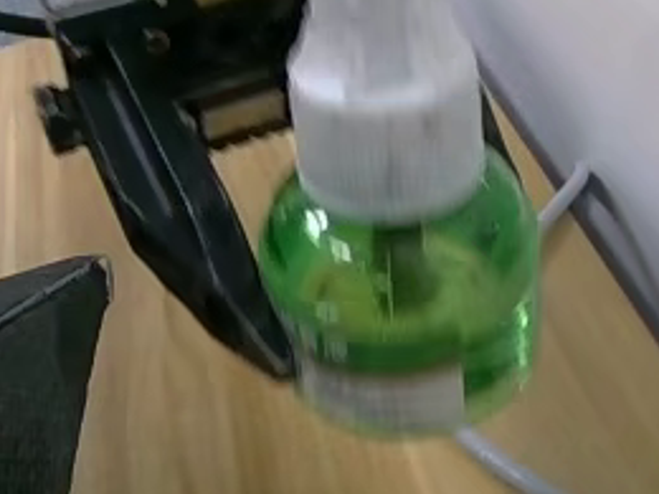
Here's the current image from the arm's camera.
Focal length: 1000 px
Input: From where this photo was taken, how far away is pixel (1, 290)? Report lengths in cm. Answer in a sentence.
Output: The depth is 8.9 centimetres.
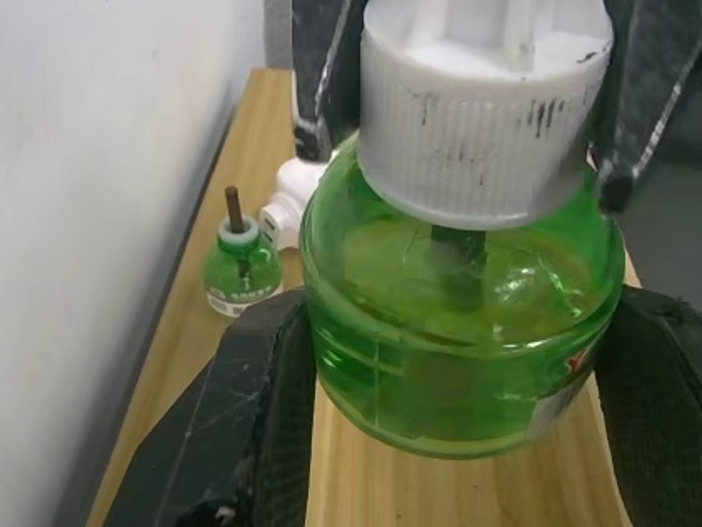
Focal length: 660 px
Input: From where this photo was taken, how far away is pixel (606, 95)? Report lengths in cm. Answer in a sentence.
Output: The depth is 6.1 centimetres.
